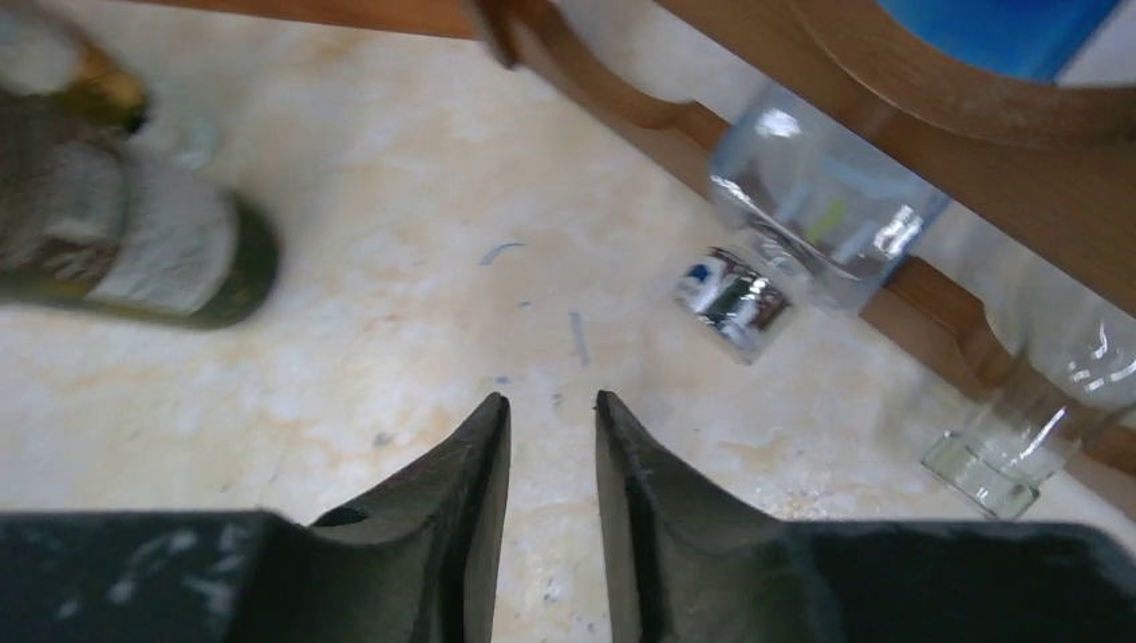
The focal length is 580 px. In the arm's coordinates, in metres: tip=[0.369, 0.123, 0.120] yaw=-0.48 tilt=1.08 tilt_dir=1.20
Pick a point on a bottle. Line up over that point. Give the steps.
Bottle: pixel (127, 241)
Spot straight below the gripper: (606, 420)
Offset right in the image ~ -0.162 m
Offset up in the image ~ 0.061 m
Image right, in the arm's axes = (cos(yaw), sin(yaw)) = (cos(-0.48), sin(-0.48)) = (0.887, -0.462)
Image up, in the arm's axes = (-sin(yaw), cos(yaw)) = (0.462, 0.887)
Move = offset right * image right + offset up * image up = -0.162 * (0.887, -0.462) + 0.061 * (0.462, 0.887) = (-0.116, 0.129) m
Goal = tip + move = (0.369, 0.123) + (-0.116, 0.129) = (0.253, 0.252) m
Distance to move = sqrt((-0.116)**2 + 0.129**2) = 0.173 m
Already lined up (within 0.02 m)? 0.173 >= 0.02, so no
